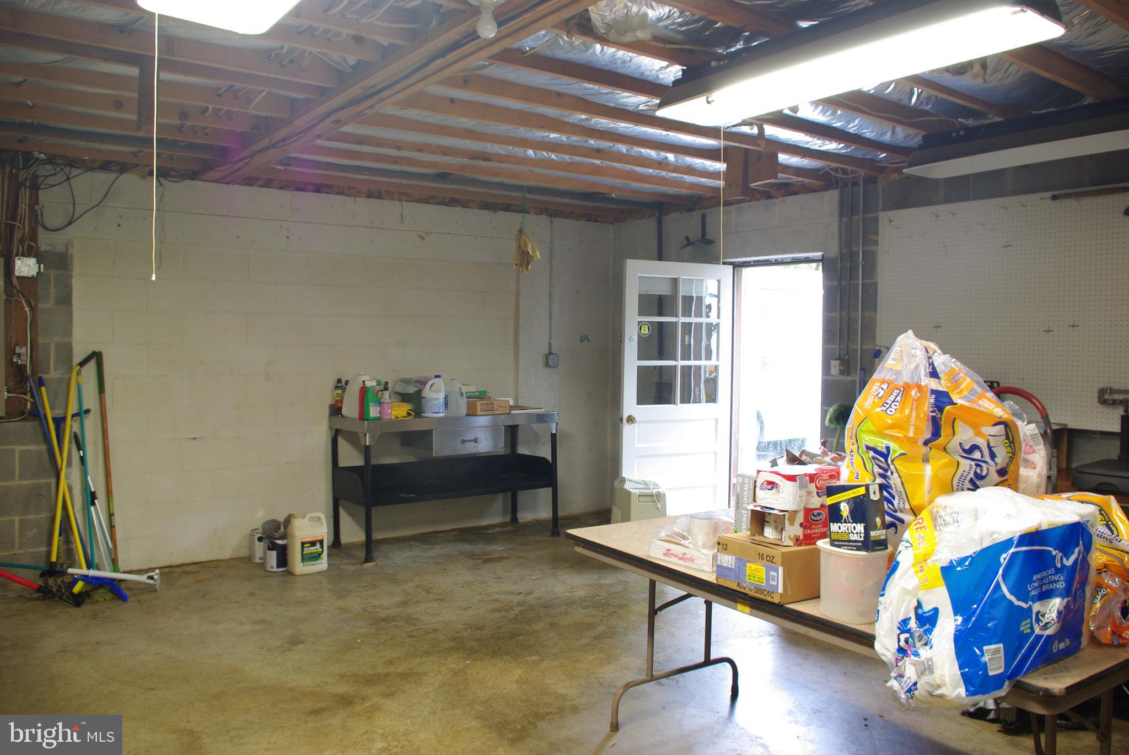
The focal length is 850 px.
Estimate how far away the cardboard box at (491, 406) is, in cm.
612.8
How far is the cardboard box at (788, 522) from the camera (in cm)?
268.9
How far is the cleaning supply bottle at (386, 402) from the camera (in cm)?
567.0
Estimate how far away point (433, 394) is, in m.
5.861
